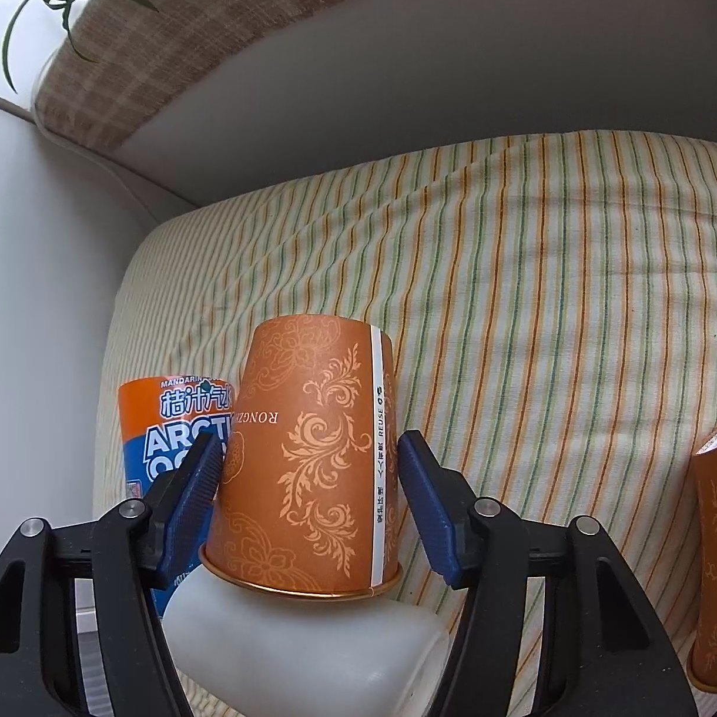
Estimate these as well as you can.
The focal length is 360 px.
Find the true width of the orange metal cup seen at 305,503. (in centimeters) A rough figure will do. 5 centimeters
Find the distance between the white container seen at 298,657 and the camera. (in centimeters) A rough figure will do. 6 centimeters
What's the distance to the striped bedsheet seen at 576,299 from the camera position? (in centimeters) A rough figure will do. 11 centimeters
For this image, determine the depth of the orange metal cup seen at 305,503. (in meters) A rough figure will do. 0.08 meters
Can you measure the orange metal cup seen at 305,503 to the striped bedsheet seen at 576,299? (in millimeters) 116 millimeters
